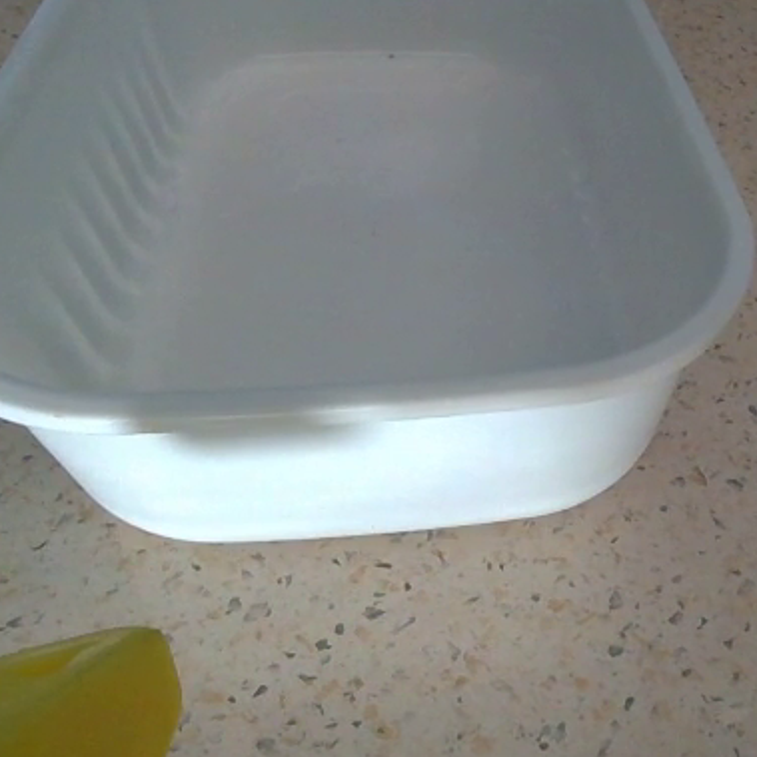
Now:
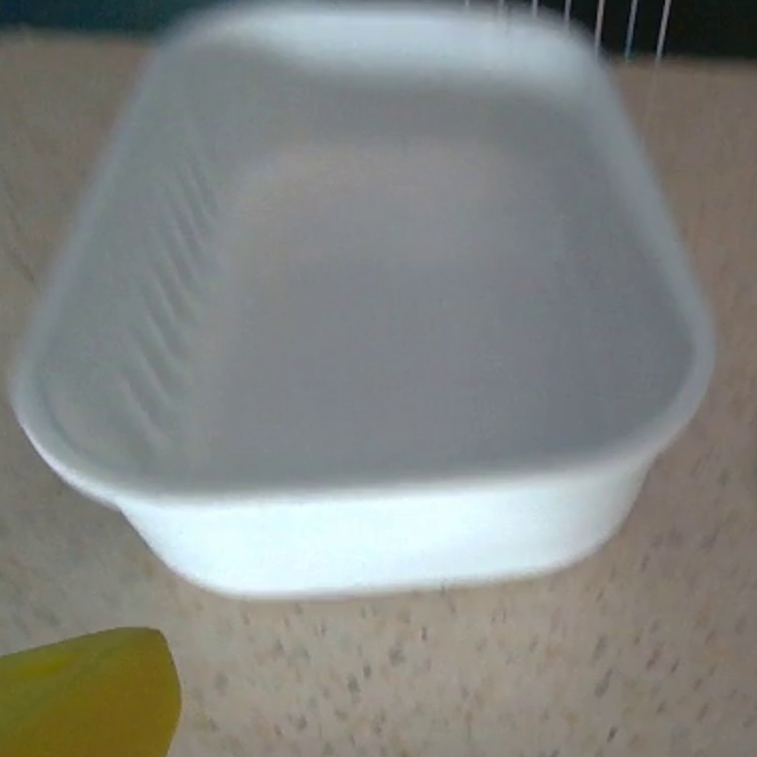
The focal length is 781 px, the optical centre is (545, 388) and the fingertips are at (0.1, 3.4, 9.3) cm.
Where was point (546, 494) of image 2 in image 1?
[551, 418]
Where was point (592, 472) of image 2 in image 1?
[606, 392]
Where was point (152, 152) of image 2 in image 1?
[90, 34]
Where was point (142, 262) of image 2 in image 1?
[77, 160]
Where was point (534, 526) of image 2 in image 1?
[537, 456]
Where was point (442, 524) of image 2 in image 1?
[430, 453]
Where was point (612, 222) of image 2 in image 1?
[626, 116]
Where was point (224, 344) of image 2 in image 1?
[182, 264]
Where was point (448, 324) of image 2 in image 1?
[438, 242]
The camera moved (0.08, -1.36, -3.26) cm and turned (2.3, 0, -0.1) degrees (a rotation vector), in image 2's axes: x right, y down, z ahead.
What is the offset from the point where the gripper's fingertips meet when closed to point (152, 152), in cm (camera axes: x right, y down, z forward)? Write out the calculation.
Match in image 1: (90, 34)
Lens distortion: small
Without the rotation = (90, 34) rotated by (-2.3, 0, 0.1) degrees = (98, 70)
Shift in y = 70 - 152 = -82 px
Pixels from centre = 70 - 388 = -318 px
Depth = (focal length · move down - pixels from centre · move ahead) / shift = (781 · (-1.36) - (-318) · (-3.26)) / (-82) = (-1062.16 - 1036.68) / (-82) = -2098.84 / (-82) = 25.6 cm
Right of the camera = (x - centre x) · depth / focal length = (152 - 545) · 25.6 / 781 = -12.9 cm
Down from the camera = (y - centre y) · depth / focal length = (152 - 388) · 25.6 / 781 = -7.7 cm
From the fingertips = (right, down, depth) - fingertips = (-12.9, -7.7, 25.6) - (0.1, 3.4, 9.3) = (-13.0, -11.1, 16.3) cm
Between the fingers? no
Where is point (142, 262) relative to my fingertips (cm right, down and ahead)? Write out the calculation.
Match in image 1: (77, 160)
Lens distortion: small
Without the rotation = (77, 160) rotated by (-2.3, 0, 0.1) degrees = (82, 193)
Shift in y = 193 - 262 = -69 px
Pixels from centre = 193 - 388 = -195 px
Depth = (focal length · move down - pixels from centre · move ahead) / shift = (781 · (-1.36) - (-195) · (-3.26)) / (-69) = (-1062.16 - 635.7) / (-69) = -1697.86 / (-69) = 24.6 cm
Right of the camera = (x - centre x) · depth / focal length = (142 - 545) · 24.6 / 781 = -12.7 cm
Down from the camera = (y - centre y) · depth / focal length = (262 - 388) · 24.6 / 781 = -4.0 cm
From the fingertips = (right, down, depth) - fingertips = (-12.7, -4.0, 24.6) - (0.1, 3.4, 9.3) = (-12.8, -7.4, 15.3) cm
Between the fingers? no
